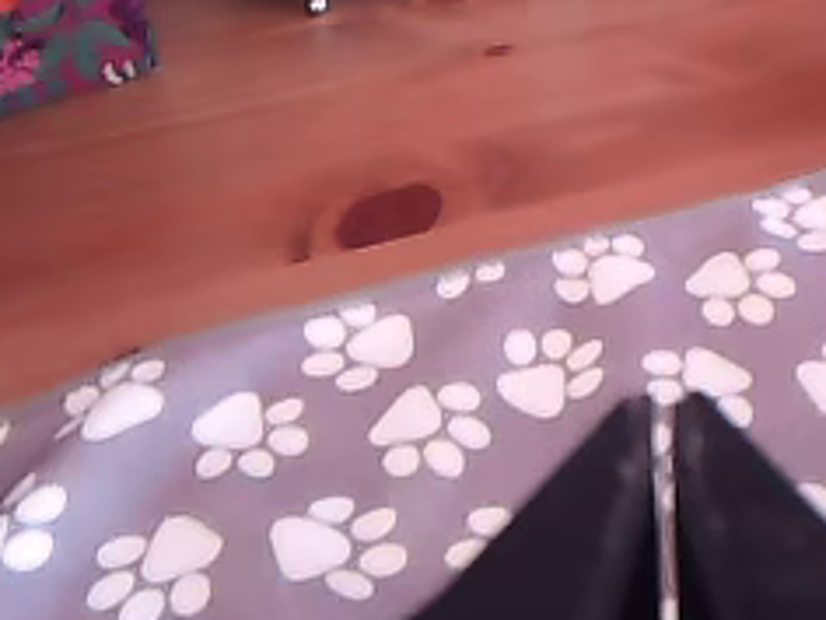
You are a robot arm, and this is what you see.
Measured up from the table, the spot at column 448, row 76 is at 0.000 meters.
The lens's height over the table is 0.297 meters.
